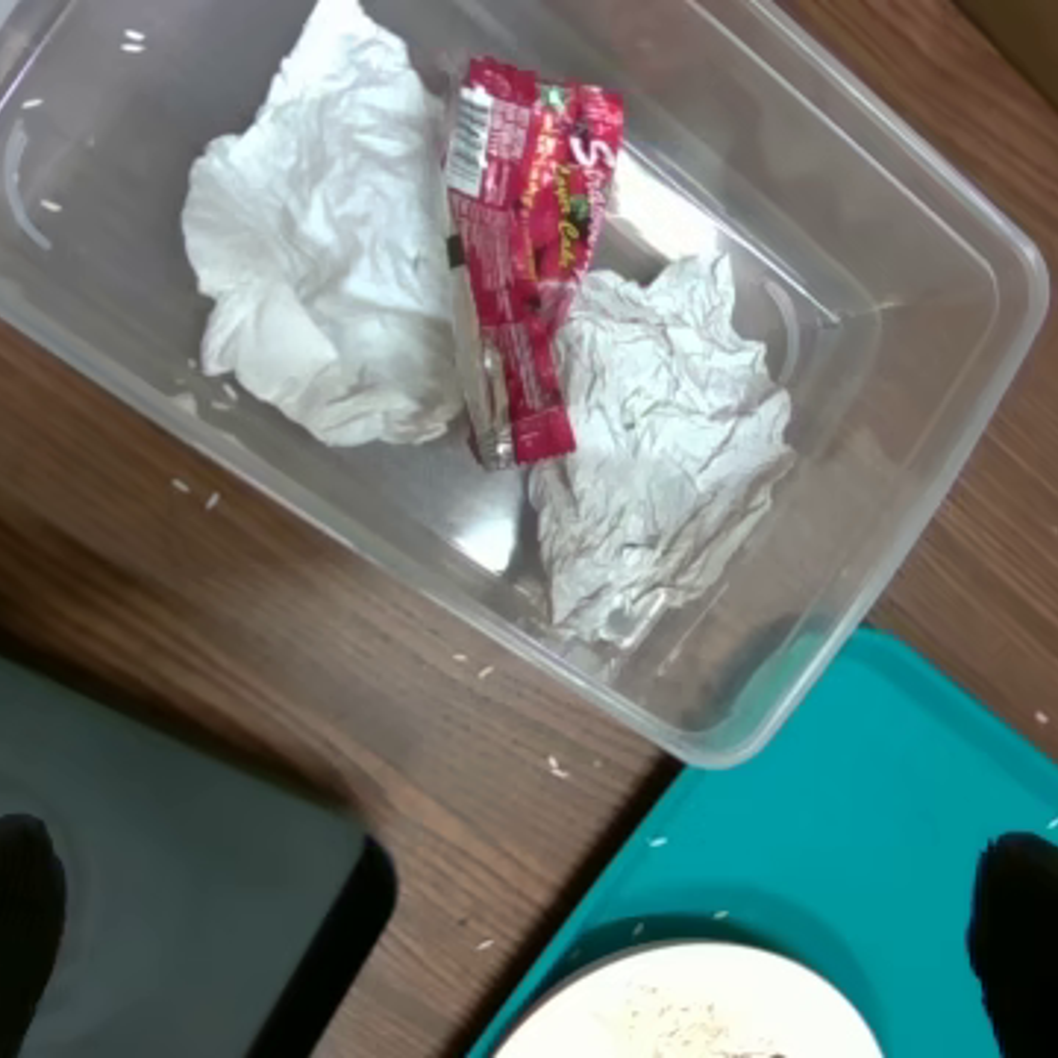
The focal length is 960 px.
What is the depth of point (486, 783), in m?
0.375
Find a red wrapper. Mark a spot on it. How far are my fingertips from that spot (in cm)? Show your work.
Where the fingertips would meet: at (511, 871), depth ≈ 9.5 cm
Red wrapper: at (533, 148), depth ≈ 32.4 cm
Ahead = object depth − fingertip depth = 32.4 − 9.5 = 22.9 cm
Right of the fingertips ≈ 0.5 cm
Down from the fingertips ≈ -16.5 cm
Straight-line distance = √(ahead² + right² + down²) = √(22.9² + 0.5² + (-16.5)²) = 28.2 cm
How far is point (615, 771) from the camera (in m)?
0.385
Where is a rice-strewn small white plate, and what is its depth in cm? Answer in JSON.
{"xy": [703, 997], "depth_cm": 39.1}
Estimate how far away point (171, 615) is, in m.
0.346
